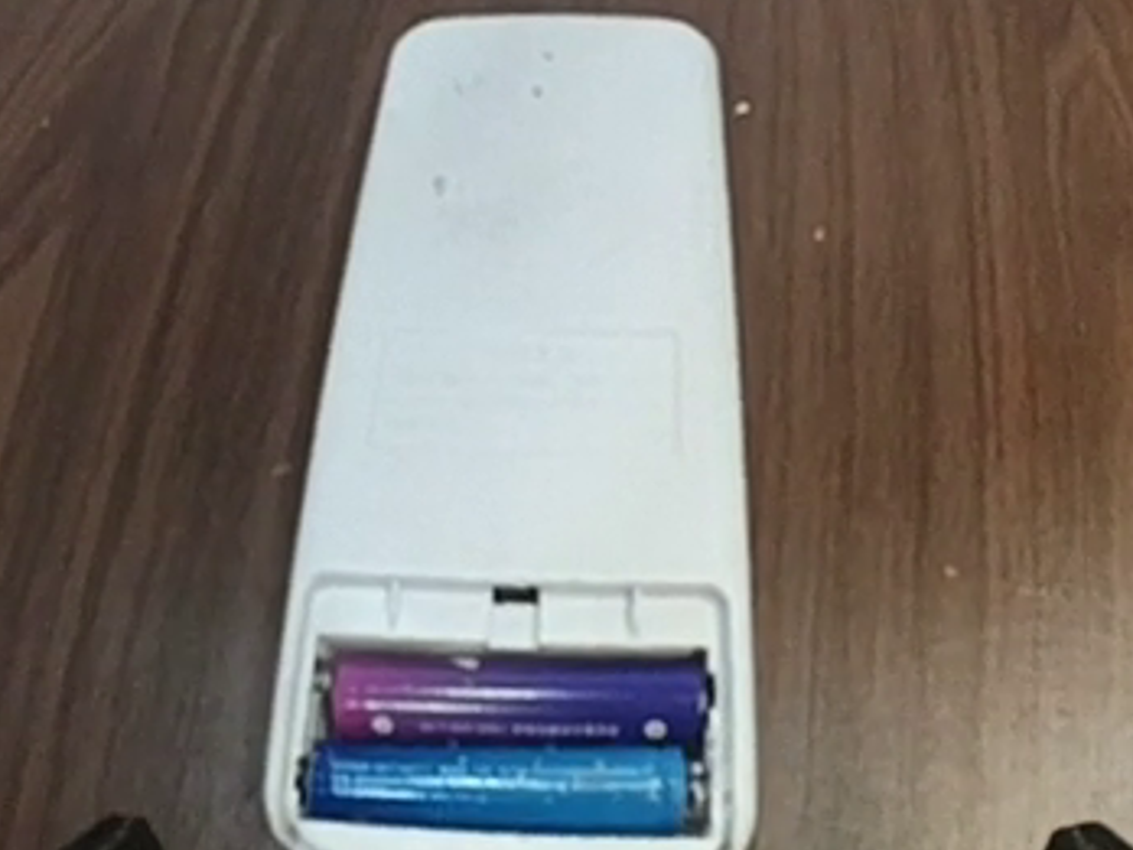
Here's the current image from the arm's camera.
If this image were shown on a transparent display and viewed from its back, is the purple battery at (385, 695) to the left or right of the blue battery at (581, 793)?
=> right
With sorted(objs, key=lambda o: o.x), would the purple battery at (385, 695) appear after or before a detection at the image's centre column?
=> before
